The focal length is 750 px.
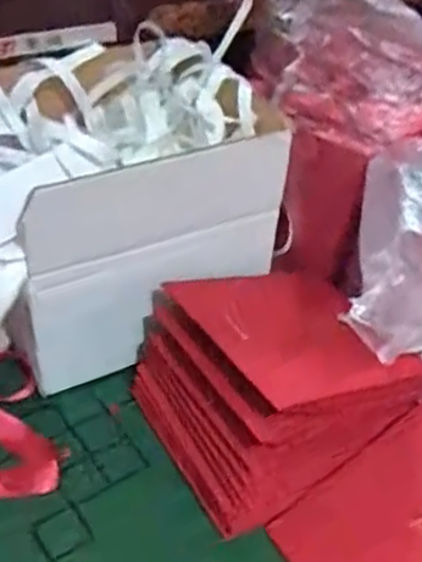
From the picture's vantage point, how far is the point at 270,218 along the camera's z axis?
55.0 cm

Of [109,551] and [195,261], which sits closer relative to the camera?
[109,551]

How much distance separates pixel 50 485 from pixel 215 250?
0.652 ft

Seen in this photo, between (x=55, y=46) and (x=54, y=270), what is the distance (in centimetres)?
17.0

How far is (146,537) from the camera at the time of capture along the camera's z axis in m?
0.472

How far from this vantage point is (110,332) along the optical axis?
580mm

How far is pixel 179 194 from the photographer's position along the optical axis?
0.484 m

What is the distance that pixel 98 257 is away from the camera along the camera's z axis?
501mm

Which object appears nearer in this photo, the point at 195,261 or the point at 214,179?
the point at 214,179

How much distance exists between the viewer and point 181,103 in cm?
56.3

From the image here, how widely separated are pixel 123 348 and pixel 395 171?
256mm

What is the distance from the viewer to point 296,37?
55.7 centimetres

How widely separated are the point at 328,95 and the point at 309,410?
0.783 ft

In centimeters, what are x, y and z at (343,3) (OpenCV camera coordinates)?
(9.3, -19.4, 52.8)

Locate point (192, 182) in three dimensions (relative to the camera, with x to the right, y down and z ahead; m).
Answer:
(-0.011, -0.062, 0.480)

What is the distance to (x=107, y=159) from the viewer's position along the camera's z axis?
518 mm

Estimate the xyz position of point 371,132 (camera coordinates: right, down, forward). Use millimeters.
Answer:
(119, -110, 554)

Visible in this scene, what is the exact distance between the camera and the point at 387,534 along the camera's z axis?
452 mm

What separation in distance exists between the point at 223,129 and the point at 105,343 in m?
0.186

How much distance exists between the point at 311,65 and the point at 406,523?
32.9cm

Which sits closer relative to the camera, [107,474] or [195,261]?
[107,474]
